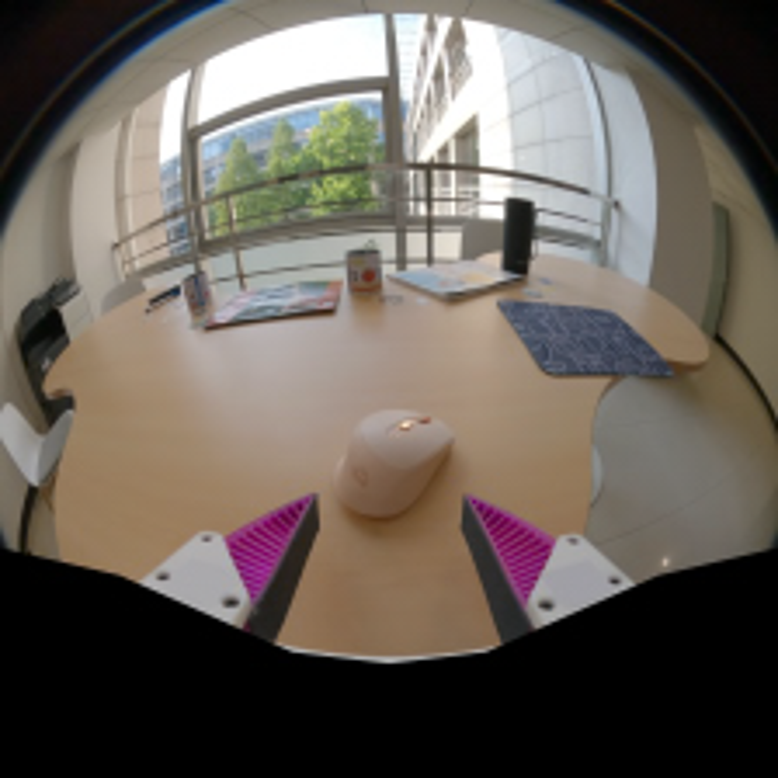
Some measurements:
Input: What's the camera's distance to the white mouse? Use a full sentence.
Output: The estimated depth of the white mouse from the camera is 0.212 m.
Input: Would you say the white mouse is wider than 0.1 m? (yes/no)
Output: no
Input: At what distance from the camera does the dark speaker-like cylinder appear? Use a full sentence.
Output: In camera coordinates, the dark speaker-like cylinder has a depth of 0.629 m.
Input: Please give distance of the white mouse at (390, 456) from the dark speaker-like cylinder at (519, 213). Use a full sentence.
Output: The vector from the white mouse at (390, 456) to the dark speaker-like cylinder at (519, 213) has a length of 0.724 m.
